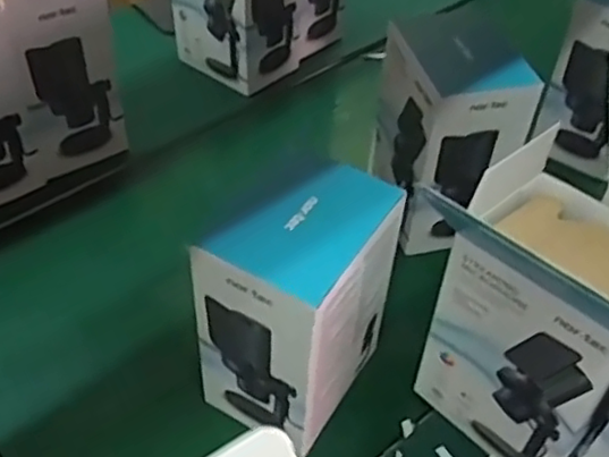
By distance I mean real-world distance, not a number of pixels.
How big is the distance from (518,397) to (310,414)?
0.179m

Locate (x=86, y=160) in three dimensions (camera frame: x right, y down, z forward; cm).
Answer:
(-27.8, -8.7, 92.9)

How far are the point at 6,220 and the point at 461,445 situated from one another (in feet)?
2.037

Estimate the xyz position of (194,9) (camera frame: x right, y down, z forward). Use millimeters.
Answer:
(-156, -311, 1033)

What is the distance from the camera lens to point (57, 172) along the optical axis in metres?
0.913

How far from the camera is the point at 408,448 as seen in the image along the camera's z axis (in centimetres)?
68.3

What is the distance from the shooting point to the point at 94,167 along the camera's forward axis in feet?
3.144

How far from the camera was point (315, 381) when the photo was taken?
1.954ft

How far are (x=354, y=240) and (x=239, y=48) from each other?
498 millimetres

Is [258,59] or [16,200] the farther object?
[258,59]

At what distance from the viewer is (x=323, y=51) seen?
116.3 cm

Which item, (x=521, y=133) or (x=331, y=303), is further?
(x=521, y=133)

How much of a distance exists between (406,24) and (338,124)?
440mm

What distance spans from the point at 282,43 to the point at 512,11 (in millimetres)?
761

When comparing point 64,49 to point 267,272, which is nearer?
point 267,272

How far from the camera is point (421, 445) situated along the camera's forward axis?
686mm

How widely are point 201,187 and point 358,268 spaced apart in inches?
28.26

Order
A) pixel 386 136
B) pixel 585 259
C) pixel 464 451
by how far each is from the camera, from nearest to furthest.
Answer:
pixel 585 259 → pixel 464 451 → pixel 386 136

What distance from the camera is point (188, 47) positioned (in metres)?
1.078

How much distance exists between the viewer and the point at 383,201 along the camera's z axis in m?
0.592

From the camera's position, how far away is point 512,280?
54.5 centimetres

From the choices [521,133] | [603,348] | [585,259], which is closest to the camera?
[603,348]

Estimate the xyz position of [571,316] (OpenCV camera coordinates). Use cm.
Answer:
(19.2, 6.4, 51.9)
